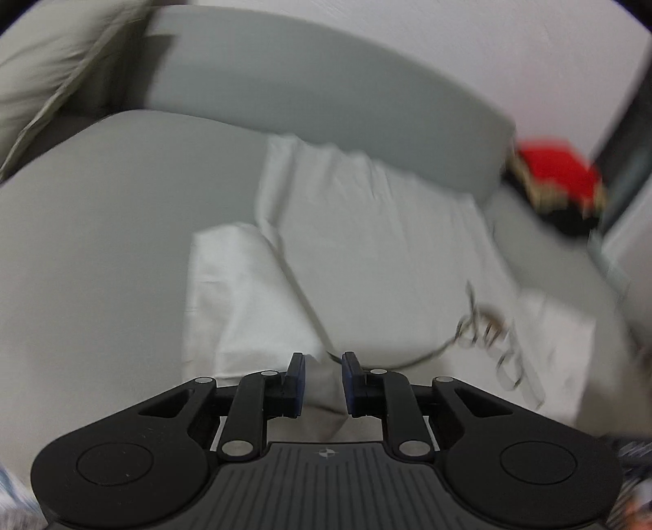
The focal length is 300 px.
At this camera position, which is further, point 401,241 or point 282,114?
point 282,114

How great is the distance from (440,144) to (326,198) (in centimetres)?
35.7

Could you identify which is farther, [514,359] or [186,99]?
[186,99]

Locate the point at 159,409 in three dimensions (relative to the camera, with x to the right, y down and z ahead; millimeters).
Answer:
(-49, 36, 73)

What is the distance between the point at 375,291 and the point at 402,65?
0.51m

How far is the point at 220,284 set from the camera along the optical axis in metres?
0.20

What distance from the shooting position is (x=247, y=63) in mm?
475

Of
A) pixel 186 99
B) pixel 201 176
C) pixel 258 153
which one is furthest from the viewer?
pixel 186 99

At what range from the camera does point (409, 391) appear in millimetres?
88

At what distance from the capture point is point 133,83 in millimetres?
464

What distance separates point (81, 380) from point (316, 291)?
7.86 inches

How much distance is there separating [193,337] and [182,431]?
13.2 cm

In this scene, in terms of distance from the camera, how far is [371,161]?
1.670 ft

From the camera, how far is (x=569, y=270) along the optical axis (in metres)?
0.42

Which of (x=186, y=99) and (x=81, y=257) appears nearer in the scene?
(x=81, y=257)

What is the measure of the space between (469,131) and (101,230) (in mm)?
674

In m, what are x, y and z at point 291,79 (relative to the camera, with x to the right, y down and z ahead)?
(-0.071, -0.407, 0.495)

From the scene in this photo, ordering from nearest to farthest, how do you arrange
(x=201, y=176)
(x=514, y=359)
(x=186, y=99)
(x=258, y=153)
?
(x=514, y=359), (x=201, y=176), (x=258, y=153), (x=186, y=99)

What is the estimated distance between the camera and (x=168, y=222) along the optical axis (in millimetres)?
262

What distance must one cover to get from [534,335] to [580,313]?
13.9cm

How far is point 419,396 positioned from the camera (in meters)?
0.09

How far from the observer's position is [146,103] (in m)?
0.49

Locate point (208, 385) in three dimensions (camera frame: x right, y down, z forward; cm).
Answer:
(-3.8, 3.2, 8.7)
